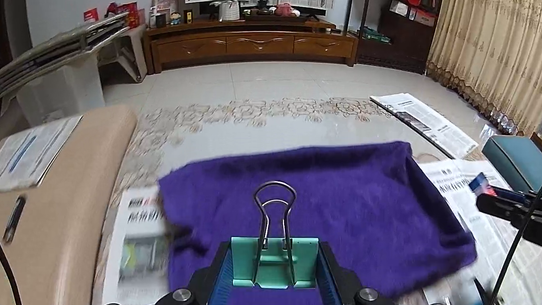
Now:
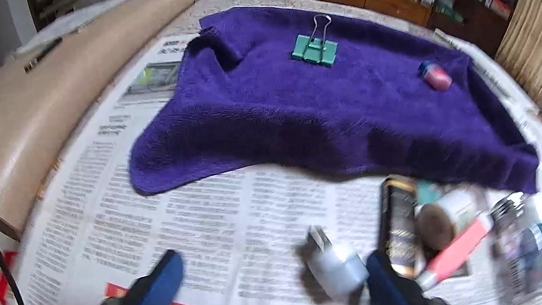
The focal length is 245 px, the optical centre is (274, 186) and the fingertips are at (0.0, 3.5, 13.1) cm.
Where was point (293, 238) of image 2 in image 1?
out of view
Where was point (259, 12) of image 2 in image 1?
[212, 168]
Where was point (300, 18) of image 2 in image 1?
[249, 164]
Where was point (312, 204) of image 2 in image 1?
out of view
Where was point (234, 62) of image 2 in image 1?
[208, 247]
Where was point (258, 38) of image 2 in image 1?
[217, 198]
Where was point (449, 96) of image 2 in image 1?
[391, 204]
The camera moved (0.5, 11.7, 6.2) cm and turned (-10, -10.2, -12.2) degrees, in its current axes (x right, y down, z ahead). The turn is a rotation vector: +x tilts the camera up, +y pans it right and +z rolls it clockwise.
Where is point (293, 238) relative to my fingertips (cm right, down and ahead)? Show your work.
Same point in image 1: out of view, so can't triangulate
Estimated depth ≈ 12.7 cm
Right of the camera = (x - centre x) * depth / focal length = (293 - 274) * 12.7 / 245 = 1.0 cm
Down from the camera = (y - centre y) * depth / focal length = (238 - 186) * 12.7 / 245 = 2.7 cm
Offset = (right, down, depth) - fingertips = (1.0, 2.7, 12.7) - (0.0, 3.5, 13.1) = (1.0, -0.8, -0.4) cm
Between the fingers? yes
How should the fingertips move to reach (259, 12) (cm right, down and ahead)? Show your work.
Same point in image 1: (212, 168)
Lens distortion: too large to triangulate
Estimated depth ≈ 23.6 cm
Right of the camera ≈ -1.8 cm
Down from the camera ≈ -20.6 cm
Offset = (right, down, depth) - fingertips = (-1.8, -20.6, 23.6) - (0.0, 3.5, 13.1) = (-1.8, -24.1, 10.5) cm
Between the fingers? no
